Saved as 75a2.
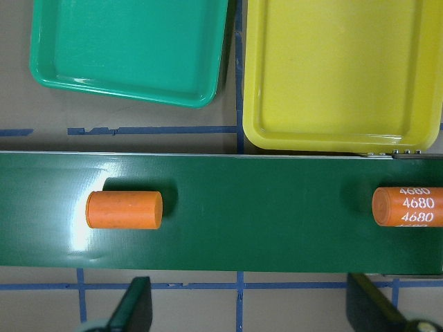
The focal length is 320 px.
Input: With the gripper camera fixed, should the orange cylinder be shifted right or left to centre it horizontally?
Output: Right
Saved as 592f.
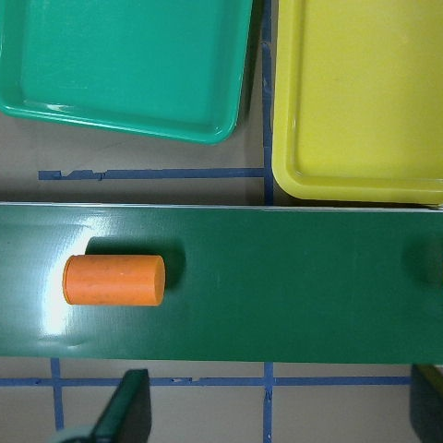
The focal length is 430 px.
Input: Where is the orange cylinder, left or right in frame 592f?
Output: Left
